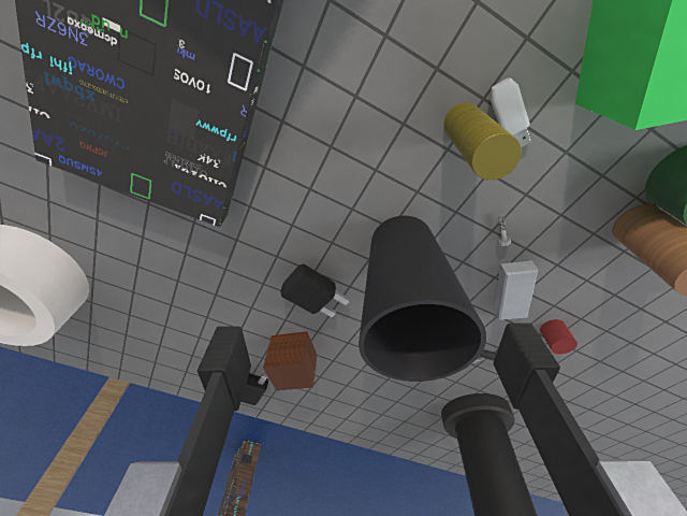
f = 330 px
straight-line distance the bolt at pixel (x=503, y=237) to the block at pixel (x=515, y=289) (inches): 2
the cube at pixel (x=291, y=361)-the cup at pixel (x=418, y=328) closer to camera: cup
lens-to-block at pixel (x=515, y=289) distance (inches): 12
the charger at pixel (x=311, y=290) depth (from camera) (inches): 12
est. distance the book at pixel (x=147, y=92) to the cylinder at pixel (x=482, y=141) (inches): 8
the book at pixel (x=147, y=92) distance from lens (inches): 8
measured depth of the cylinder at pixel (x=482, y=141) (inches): 7
